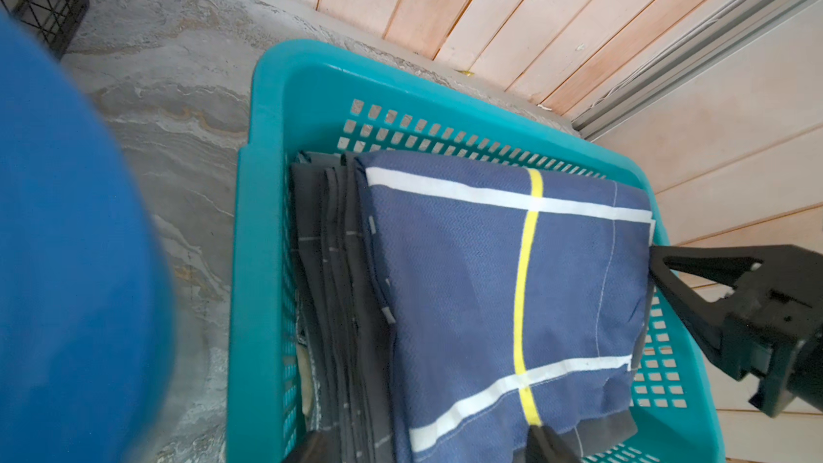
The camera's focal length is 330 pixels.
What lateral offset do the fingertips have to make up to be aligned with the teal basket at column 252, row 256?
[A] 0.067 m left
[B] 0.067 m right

[A] 0.067 m left

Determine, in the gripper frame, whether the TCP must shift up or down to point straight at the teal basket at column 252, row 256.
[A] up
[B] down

[A] up

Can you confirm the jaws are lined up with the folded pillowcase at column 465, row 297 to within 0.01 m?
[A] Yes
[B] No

[B] No

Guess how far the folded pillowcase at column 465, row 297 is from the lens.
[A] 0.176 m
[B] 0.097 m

[A] 0.176 m

